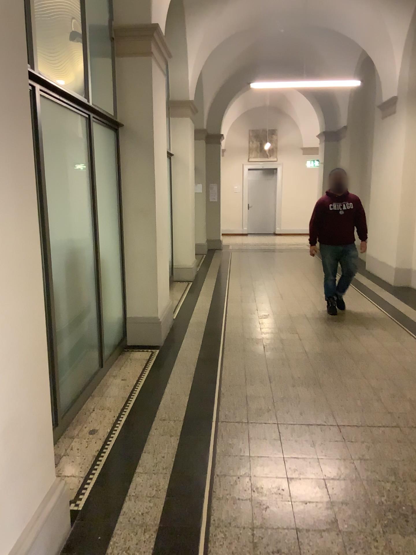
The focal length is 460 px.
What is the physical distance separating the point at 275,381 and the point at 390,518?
1.63 m

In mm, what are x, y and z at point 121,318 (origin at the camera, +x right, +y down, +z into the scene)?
(-885, 488, 4750)

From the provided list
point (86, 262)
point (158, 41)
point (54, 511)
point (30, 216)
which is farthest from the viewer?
point (158, 41)

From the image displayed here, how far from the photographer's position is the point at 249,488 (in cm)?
244

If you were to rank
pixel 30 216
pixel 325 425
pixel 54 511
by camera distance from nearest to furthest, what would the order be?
pixel 30 216 → pixel 54 511 → pixel 325 425

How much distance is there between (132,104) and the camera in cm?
436

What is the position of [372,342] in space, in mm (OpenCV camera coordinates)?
(1715, 737, 4770)

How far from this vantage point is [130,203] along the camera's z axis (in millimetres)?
4512

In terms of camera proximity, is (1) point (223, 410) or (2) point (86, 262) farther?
(2) point (86, 262)

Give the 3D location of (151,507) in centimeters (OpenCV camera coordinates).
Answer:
(-28, 118, 230)

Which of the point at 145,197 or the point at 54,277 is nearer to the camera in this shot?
the point at 54,277

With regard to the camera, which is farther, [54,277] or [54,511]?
[54,277]

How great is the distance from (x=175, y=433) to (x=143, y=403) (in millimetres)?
521

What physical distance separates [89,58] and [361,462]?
3.90m

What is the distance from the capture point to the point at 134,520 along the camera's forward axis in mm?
2203

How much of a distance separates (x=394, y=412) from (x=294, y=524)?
4.68 ft

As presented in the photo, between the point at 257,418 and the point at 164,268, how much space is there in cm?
204

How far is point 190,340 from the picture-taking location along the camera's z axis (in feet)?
15.9

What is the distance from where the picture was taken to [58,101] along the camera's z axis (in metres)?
2.88

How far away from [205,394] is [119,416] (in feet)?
2.29

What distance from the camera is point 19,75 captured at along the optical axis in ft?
5.21

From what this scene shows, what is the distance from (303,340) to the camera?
15.8ft

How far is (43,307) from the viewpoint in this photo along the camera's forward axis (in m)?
1.80
